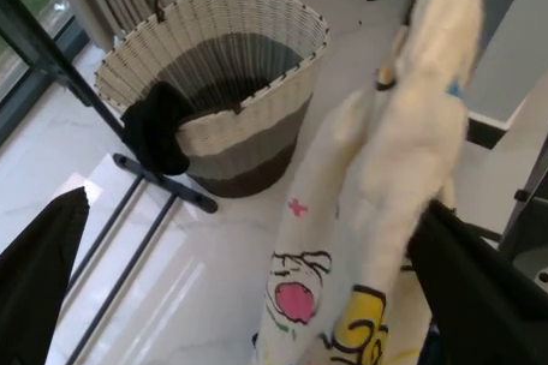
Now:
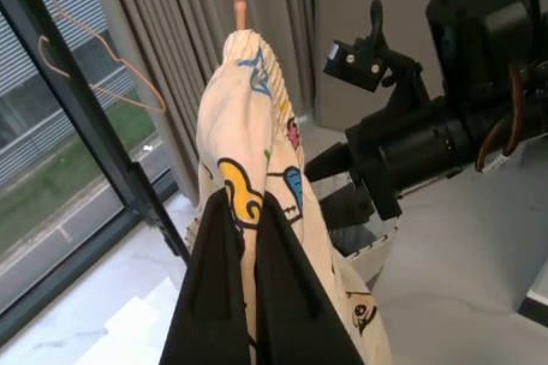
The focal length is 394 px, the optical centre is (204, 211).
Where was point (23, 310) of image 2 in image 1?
out of view
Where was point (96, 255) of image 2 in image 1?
[9, 126]
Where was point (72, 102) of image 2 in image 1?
out of view
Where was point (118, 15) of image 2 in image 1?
out of view
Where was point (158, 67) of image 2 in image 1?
out of view
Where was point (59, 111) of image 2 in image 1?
out of view
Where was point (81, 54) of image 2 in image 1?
out of view
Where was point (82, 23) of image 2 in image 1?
out of view
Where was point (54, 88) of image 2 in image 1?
out of view
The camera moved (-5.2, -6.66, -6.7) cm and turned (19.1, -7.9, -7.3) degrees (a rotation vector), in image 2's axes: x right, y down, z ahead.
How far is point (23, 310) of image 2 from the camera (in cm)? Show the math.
Same point in image 1: out of view, so can't triangulate
Depth ≈ 151.7 cm
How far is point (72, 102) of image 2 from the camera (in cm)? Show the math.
Same point in image 1: out of view, so can't triangulate
Depth ≈ 137.3 cm
